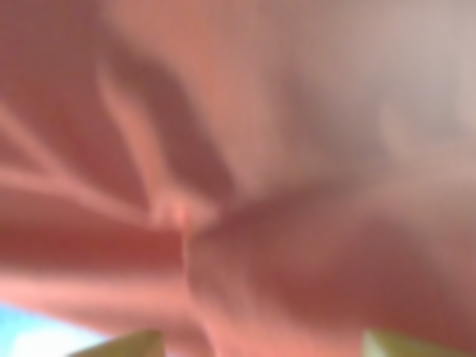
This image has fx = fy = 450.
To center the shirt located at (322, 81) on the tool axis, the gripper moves 1.4 cm right and 4.9 cm up.
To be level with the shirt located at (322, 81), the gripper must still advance 3.5 cm.
